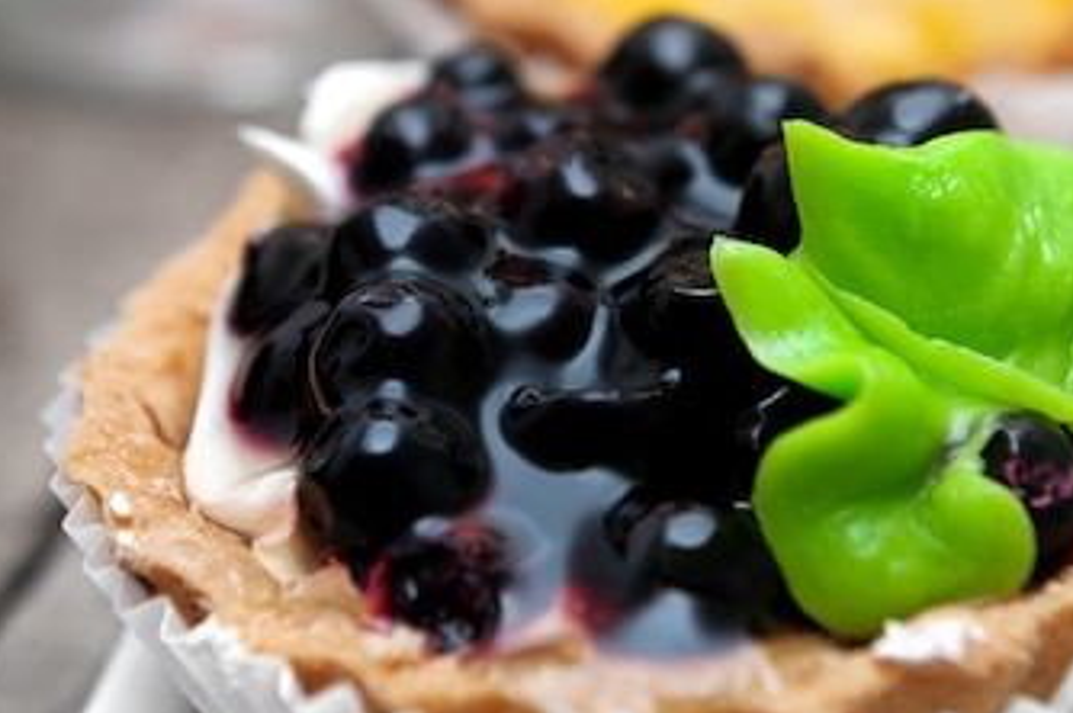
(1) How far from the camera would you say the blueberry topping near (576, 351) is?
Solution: about 9.9 inches
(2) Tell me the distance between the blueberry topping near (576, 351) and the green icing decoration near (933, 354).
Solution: about 0.9 inches
